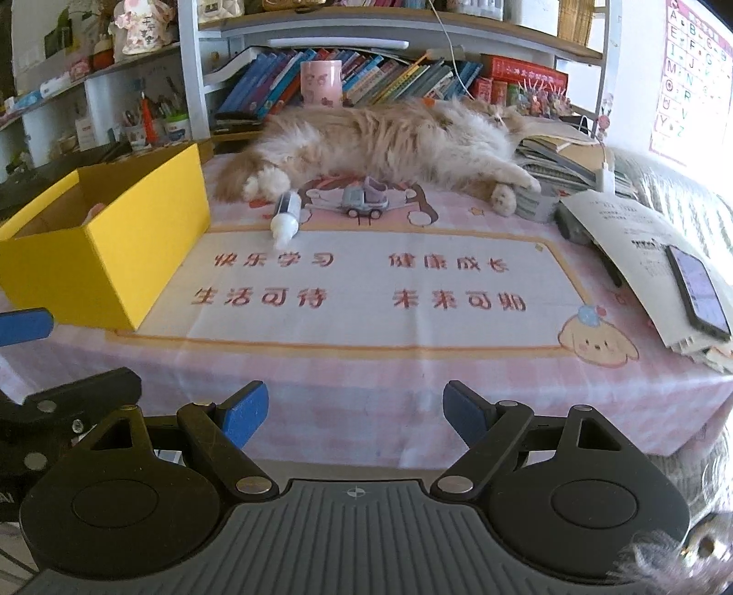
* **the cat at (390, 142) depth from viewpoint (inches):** 19.7
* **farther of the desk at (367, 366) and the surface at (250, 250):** surface at (250, 250)
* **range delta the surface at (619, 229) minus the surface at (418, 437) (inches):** 2.5
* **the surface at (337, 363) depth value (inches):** 10.2
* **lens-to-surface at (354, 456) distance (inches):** 12.6
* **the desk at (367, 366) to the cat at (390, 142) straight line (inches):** 15.5
